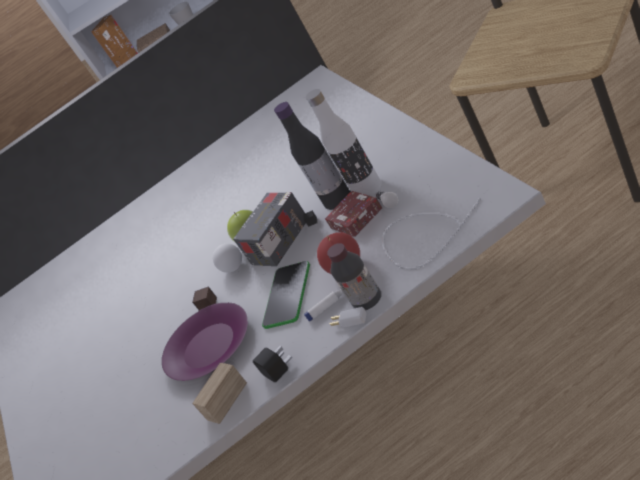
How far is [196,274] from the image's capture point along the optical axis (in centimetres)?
176.3

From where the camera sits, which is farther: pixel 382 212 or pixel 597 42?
pixel 597 42

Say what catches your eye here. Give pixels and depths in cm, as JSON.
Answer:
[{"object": "box", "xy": [353, 213], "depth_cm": 161.1}, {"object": "marker", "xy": [323, 305], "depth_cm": 148.4}]

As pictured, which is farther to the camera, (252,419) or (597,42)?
(597,42)

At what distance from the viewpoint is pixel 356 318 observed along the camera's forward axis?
4.646ft

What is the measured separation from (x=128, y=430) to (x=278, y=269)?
0.389 meters

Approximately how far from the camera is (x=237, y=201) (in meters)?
1.897

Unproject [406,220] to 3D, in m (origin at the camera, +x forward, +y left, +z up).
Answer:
(1.569, -0.154, 0.035)

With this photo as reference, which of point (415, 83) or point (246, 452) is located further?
point (415, 83)

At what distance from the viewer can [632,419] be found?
77.00 inches

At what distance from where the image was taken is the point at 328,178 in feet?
5.443

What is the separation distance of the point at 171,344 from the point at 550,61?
4.205 feet

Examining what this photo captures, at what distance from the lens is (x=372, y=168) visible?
166.4 cm

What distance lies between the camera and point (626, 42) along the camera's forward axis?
9.868 feet

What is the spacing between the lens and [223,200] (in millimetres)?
1928

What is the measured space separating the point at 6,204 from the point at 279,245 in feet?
2.413

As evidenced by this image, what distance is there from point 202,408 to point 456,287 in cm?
127.6

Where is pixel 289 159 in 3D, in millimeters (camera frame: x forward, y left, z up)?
(1923, 67, 176)
